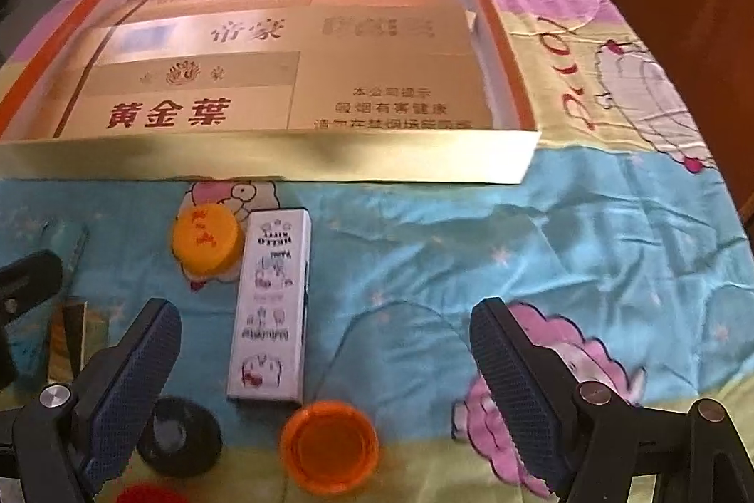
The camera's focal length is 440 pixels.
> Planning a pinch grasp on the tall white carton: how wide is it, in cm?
2.6 centimetres
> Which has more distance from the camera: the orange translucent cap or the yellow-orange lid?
The yellow-orange lid
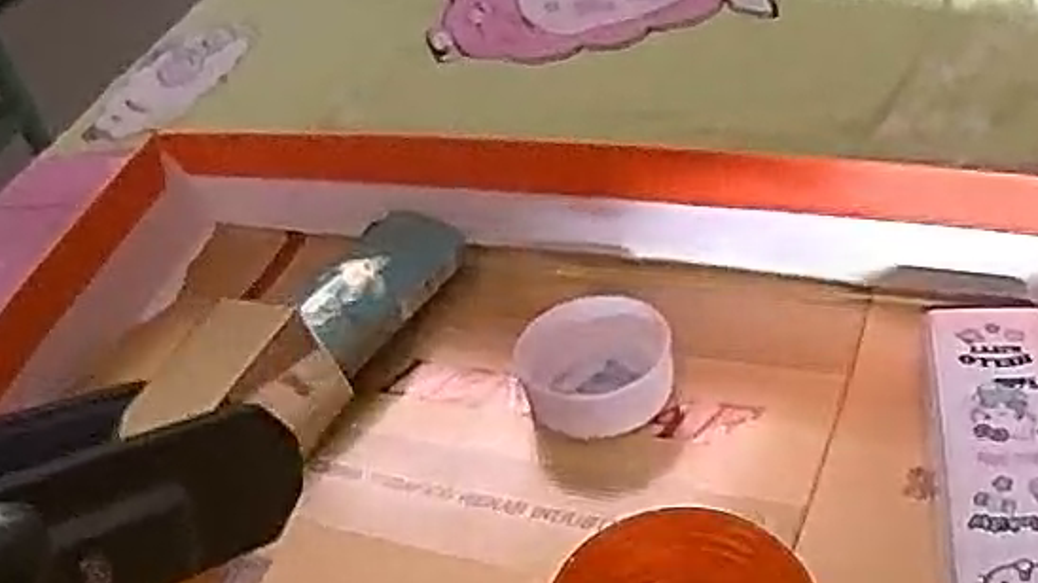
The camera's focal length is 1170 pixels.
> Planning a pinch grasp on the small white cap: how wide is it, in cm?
3.1 centimetres
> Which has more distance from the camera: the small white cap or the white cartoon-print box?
The small white cap
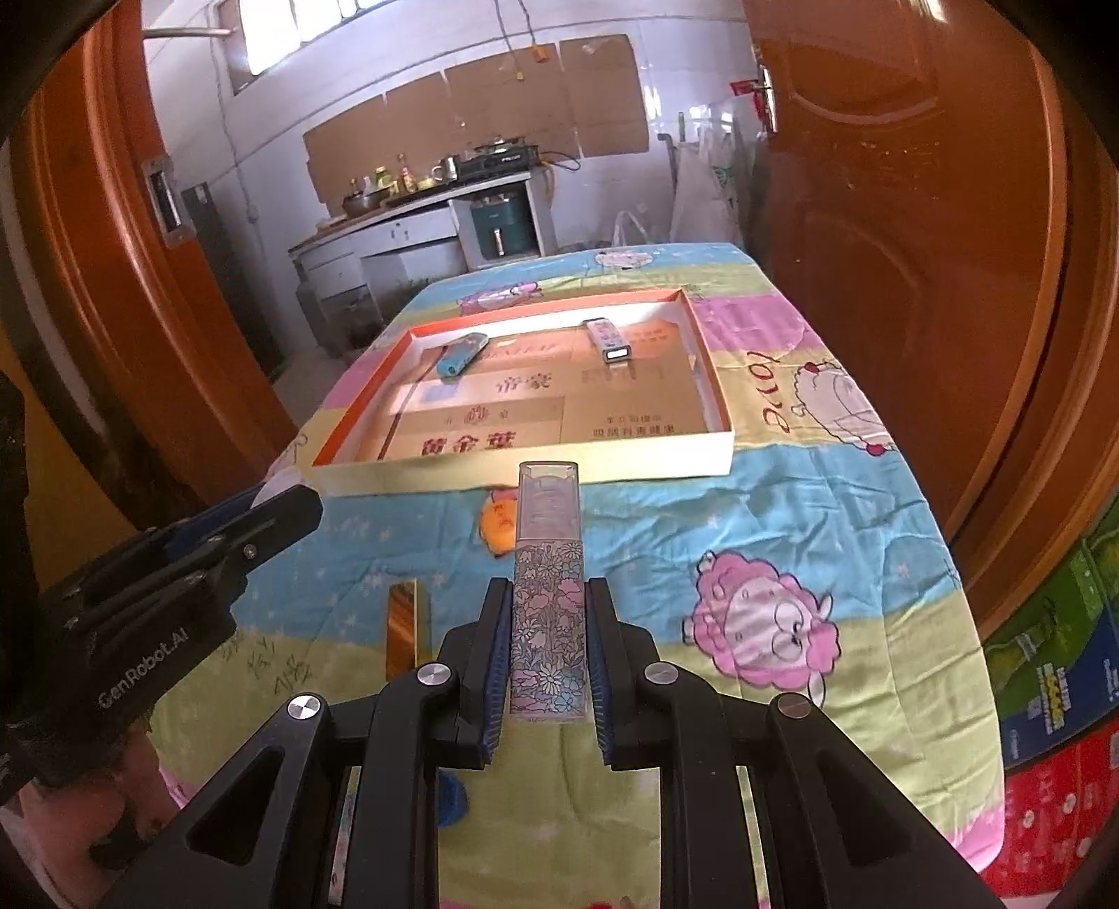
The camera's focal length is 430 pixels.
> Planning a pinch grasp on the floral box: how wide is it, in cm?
1.9 centimetres
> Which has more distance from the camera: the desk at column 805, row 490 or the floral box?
The desk
